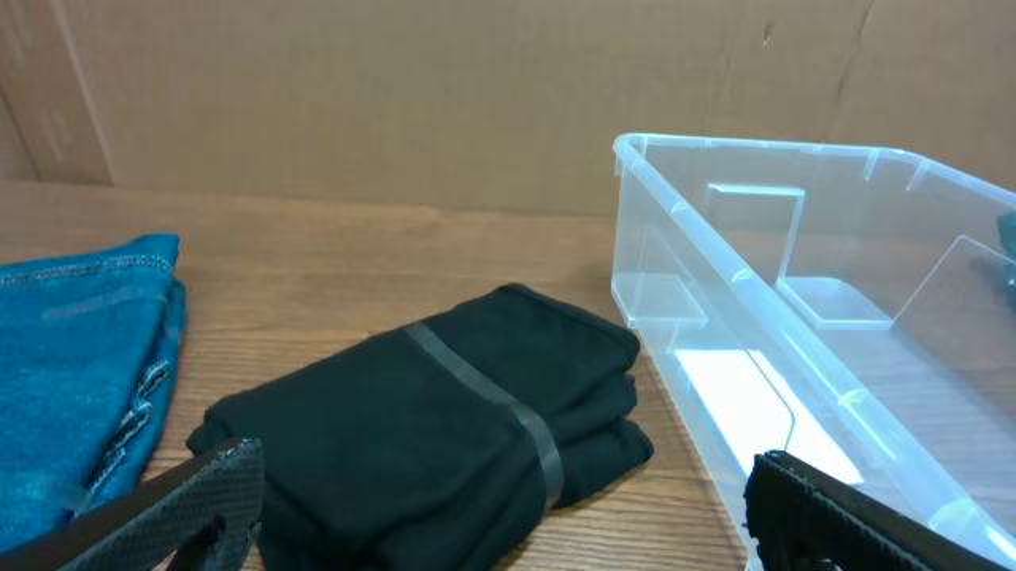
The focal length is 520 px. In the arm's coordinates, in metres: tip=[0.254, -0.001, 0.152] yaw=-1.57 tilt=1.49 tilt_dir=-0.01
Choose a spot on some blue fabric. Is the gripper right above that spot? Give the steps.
Blue fabric: pixel (92, 306)
Spot straight below the gripper: below the image
Offset right in the image ~ -0.256 m
Offset up in the image ~ 0.208 m
Image right, in the arm's axes = (cos(yaw), sin(yaw)) = (cos(-1.57), sin(-1.57)) = (0.001, -1.000)
Image up, in the arm's axes = (-sin(yaw), cos(yaw)) = (1.000, 0.001)
Move = offset right * image right + offset up * image up = -0.256 * (0.001, -1.000) + 0.208 * (1.000, 0.001) = (0.208, 0.256) m
New position = tip + move = (0.254, -0.001) + (0.208, 0.256) = (0.462, 0.255) m
Distance to move = sqrt(0.208**2 + 0.256**2) = 0.330 m
Lined up (within 0.02 m)? 0.330 >= 0.02, so no
